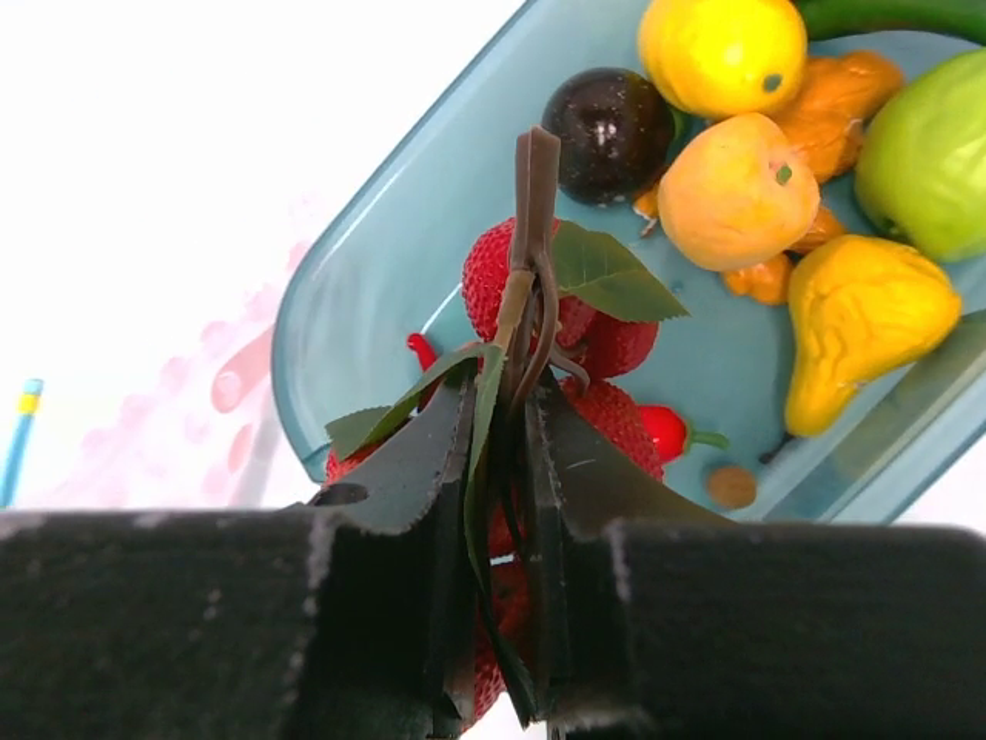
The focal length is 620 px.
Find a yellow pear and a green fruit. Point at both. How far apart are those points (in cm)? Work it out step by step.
Yellow pear: pixel (855, 316), depth ≈ 25.1 cm
Green fruit: pixel (932, 154), depth ≈ 24.9 cm
Gap across the image ≈ 6.9 cm
Depth gap = 25.1 - 24.9 = 0.2 cm
Straight-line distance = sqrt(gap across the image^2 + depth gap^2) = sqrt(6.9^2 + 0.2^2) = 6.9 cm
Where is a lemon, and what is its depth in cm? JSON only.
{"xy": [721, 50], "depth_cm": 26.2}
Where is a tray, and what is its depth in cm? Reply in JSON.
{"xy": [401, 201], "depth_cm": 29.9}
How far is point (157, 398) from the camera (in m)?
0.399
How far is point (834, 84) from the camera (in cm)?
28.6
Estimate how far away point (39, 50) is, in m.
0.538
